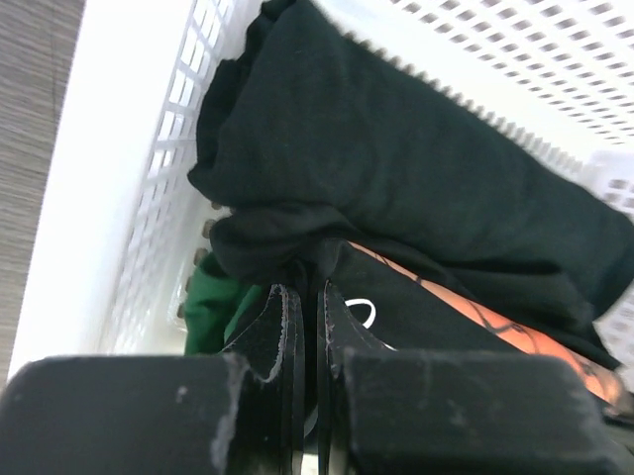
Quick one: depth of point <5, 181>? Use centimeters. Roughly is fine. 16
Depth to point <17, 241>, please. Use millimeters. 173
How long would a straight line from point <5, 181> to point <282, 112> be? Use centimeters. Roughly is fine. 12
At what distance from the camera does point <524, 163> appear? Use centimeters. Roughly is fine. 19
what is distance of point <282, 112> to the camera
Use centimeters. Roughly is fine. 14
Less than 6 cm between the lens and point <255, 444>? yes
